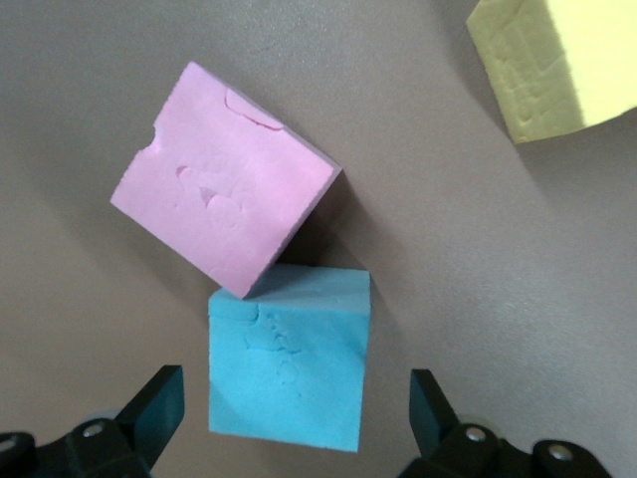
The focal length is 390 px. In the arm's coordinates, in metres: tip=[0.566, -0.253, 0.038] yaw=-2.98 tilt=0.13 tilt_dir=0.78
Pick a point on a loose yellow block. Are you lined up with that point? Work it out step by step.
Loose yellow block: at (557, 60)
Going straight down, the gripper lands at: (297, 389)
Offset right in the image: about 0.088 m
Offset up in the image: about 0.122 m
Image right, in the arm's axes = (cos(yaw), sin(yaw)) = (cos(-2.98), sin(-2.98)) = (-0.987, -0.161)
Image up, in the arm's axes = (-sin(yaw), cos(yaw)) = (0.161, -0.987)
Move = offset right * image right + offset up * image up = 0.088 * (-0.987, -0.161) + 0.122 * (0.161, -0.987) = (-0.067, -0.135) m
Goal = tip + move = (0.566, -0.253) + (-0.067, -0.135) = (0.499, -0.388) m
Length of the move = sqrt((-0.067)^2 + (-0.135)^2) = 0.151 m
Lined up (within 0.02 m)? 0.151 >= 0.02, so no
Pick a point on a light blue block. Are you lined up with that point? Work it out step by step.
Light blue block: at (290, 363)
Going straight down, the gripper lands at: (297, 389)
Offset right in the image: about 0.000 m
Offset up in the image: about 0.018 m
Image right, in the arm's axes = (cos(yaw), sin(yaw)) = (cos(-2.98), sin(-2.98)) = (-0.987, -0.161)
Image up, in the arm's axes = (-sin(yaw), cos(yaw)) = (0.161, -0.987)
Move = offset right * image right + offset up * image up = 0.000 * (-0.987, -0.161) + 0.018 * (0.161, -0.987) = (0.003, -0.018) m
Goal = tip + move = (0.566, -0.253) + (0.003, -0.018) = (0.569, -0.271) m
Length of the move = sqrt(0.003^2 + (-0.018)^2) = 0.018 m
Lined up (within 0.02 m)? 0.018 < 0.02, so yes
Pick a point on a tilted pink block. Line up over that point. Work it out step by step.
Tilted pink block: at (224, 179)
Going straight down, the gripper lands at: (297, 389)
Offset right in the image: about -0.021 m
Offset up in the image: about 0.089 m
Image right, in the arm's axes = (cos(yaw), sin(yaw)) = (cos(-2.98), sin(-2.98)) = (-0.987, -0.161)
Image up, in the arm's axes = (-sin(yaw), cos(yaw)) = (0.161, -0.987)
Move = offset right * image right + offset up * image up = -0.021 * (-0.987, -0.161) + 0.089 * (0.161, -0.987) = (0.035, -0.084) m
Goal = tip + move = (0.566, -0.253) + (0.035, -0.084) = (0.601, -0.337) m
Length of the move = sqrt(0.035^2 + (-0.084)^2) = 0.091 m
Lined up already (within 0.02 m)? 0.091 >= 0.02, so no
